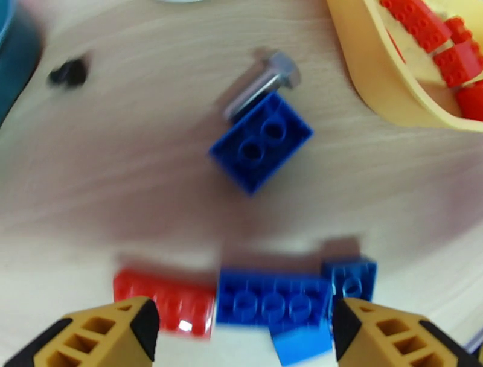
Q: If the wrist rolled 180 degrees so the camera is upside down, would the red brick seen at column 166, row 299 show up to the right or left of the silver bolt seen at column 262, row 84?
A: Right.
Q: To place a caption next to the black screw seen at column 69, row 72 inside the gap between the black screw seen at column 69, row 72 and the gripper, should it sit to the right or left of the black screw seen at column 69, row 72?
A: Right.
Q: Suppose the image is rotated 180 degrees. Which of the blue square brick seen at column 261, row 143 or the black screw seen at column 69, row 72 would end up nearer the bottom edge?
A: The black screw.
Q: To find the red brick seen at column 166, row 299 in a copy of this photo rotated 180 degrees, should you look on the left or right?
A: Right.
